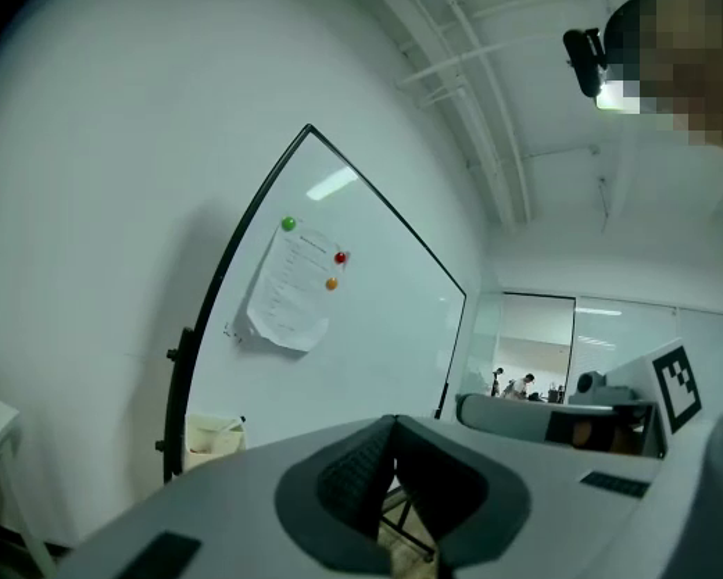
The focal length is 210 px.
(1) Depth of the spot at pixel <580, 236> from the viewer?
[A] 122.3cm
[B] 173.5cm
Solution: [B] 173.5cm
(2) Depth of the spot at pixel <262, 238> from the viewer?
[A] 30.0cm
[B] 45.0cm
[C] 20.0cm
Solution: [B] 45.0cm
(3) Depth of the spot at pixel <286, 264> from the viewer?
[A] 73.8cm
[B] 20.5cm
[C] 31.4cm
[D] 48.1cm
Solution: [D] 48.1cm
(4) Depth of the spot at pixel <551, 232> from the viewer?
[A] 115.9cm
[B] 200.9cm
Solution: [B] 200.9cm
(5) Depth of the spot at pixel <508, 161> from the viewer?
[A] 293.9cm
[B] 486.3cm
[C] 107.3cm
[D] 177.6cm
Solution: [D] 177.6cm
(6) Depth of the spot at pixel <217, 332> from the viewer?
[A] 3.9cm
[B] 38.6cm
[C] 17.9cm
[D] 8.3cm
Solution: [B] 38.6cm
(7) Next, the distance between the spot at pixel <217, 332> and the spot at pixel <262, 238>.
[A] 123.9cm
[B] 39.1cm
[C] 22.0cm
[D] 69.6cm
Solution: [C] 22.0cm
